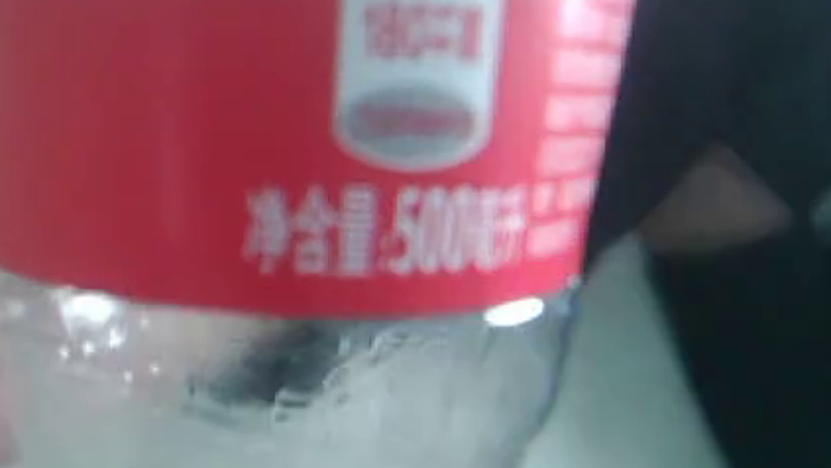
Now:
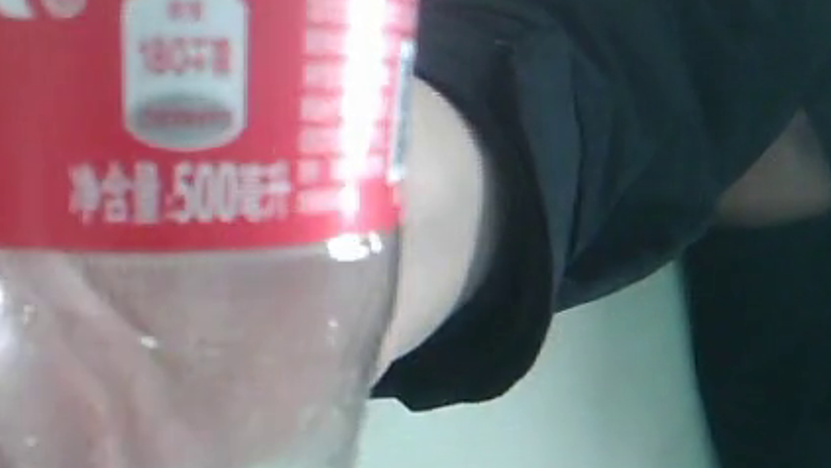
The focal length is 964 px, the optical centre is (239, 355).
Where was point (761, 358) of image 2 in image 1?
[747, 362]
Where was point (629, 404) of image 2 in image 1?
[616, 419]
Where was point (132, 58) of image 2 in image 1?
moved
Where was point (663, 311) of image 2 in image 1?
[637, 330]
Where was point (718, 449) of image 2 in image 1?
[733, 460]
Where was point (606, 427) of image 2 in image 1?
[593, 443]
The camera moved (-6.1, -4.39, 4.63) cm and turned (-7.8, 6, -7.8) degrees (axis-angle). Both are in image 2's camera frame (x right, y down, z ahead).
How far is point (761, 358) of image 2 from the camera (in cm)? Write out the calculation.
Match in image 1: (747, 362)
Lens distortion: small
Without the rotation = (747, 362) rotated by (7.8, -6, 7.8) degrees = (629, 293)
Disparity in x = 629 - 761 = -132 px
Pixels from centre = 629 - 239 = 390 px
Depth = (focal length * move right - pixels from centre * move ahead) / disparity = (964 * (-6.1) - 390 * 4.63) / (-132) = (-5880.4 - 1805.7) / (-132) = -7686.1 / (-132) = 58.2 cm
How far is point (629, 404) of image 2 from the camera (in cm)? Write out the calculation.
Match in image 1: (616, 419)
Lens distortion: small
Without the rotation = (616, 419) rotated by (7.8, -6, 7.8) degrees = (500, 330)
Disparity in x = 500 - 629 = -129 px
Pixels from centre = 500 - 239 = 261 px
Depth = (focal length * move right - pixels from centre * move ahead) / disparity = (964 * (-6.1) - 261 * 4.63) / (-129) = (-5880.4 - 1208.43) / (-129) = -7088.83 / (-129) = 55.0 cm
